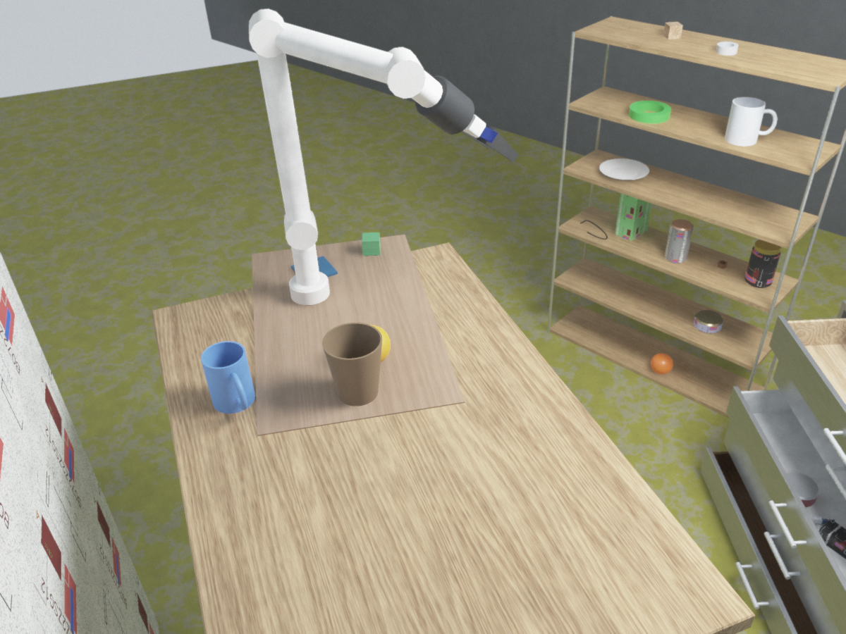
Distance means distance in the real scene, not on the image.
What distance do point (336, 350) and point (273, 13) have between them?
0.510 m

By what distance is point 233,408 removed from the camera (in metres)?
1.150

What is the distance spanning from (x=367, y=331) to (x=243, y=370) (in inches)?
7.64

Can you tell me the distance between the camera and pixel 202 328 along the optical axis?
4.376 ft

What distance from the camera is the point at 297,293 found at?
4.463ft

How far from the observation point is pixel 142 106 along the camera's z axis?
476.4 cm

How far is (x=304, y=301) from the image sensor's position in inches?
53.76

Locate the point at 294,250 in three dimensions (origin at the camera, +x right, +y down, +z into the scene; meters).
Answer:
(-0.225, -0.117, 1.326)

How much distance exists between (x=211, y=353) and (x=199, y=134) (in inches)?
139.40

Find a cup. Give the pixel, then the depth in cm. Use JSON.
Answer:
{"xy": [354, 372], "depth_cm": 110.4}

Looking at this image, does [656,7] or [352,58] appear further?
[656,7]

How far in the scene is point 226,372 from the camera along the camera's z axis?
3.639 ft

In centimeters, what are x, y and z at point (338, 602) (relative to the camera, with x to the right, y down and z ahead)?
(-10.0, 33.6, 89.1)

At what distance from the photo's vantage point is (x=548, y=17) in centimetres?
374.3

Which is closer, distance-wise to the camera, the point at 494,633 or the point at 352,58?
the point at 494,633

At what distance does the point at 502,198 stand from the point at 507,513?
2770mm

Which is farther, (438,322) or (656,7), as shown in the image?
(656,7)

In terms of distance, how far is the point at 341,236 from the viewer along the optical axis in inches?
132.96
